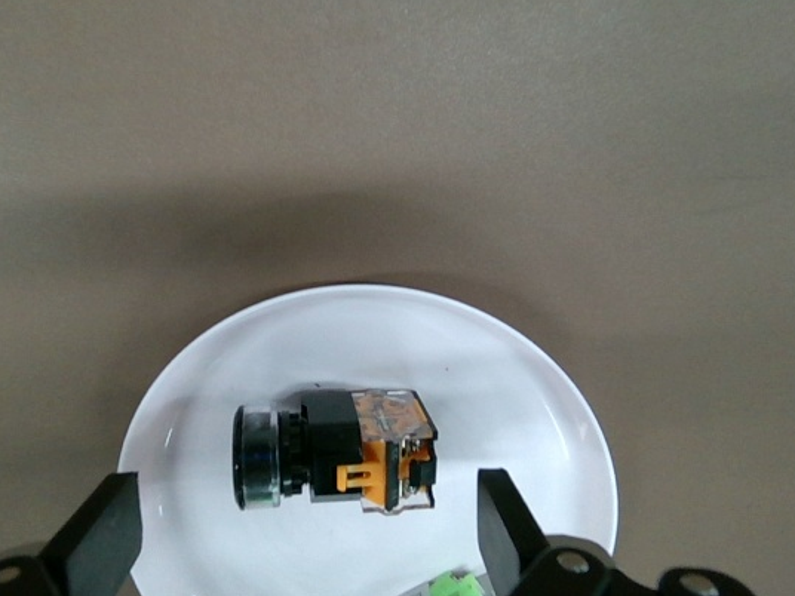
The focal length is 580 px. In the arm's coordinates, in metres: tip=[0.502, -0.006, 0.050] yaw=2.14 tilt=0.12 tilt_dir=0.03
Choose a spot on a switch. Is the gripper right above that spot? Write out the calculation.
Switch: at (334, 451)
Where the gripper would land: (315, 442)
Gap right in the picture ≈ 0.006 m
Gap up in the picture ≈ -0.003 m
Picture right, in the arm's axes = (cos(yaw), sin(yaw)) = (cos(2.14), sin(2.14)) = (-0.539, 0.842)
Picture up, in the arm's axes = (-sin(yaw), cos(yaw)) = (-0.842, -0.539)
Move = gap right × picture right + gap up × picture up = 0.006 × (-0.539, 0.842) + (-0.003) × (-0.842, -0.539) = (-0.001, 0.007) m
Target = tip + move = (0.502, -0.006) + (-0.001, 0.007) = (0.501, 0.001) m
Distance to move = √((-0.001)² + 0.007²) = 0.007 m
Lined up (within 0.02 m)? 0.007 < 0.02, so yes
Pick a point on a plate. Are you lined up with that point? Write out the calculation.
Plate: at (519, 390)
Where the gripper would land: (315, 442)
Gap right in the picture ≈ 0.073 m
Gap up in the picture ≈ 0.004 m
Picture right, in the arm's axes = (cos(yaw), sin(yaw)) = (cos(2.14), sin(2.14)) = (-0.539, 0.842)
Picture up, in the arm's axes = (-sin(yaw), cos(yaw)) = (-0.842, -0.539)
Move = gap right × picture right + gap up × picture up = 0.073 × (-0.539, 0.842) + 0.004 × (-0.842, -0.539) = (-0.043, 0.059) m
Target = tip + move = (0.502, -0.006) + (-0.043, 0.059) = (0.459, 0.053) m
Distance to move = √((-0.043)² + 0.059²) = 0.073 m
Lined up (within 0.02 m)? 0.073 ≥ 0.02, so no
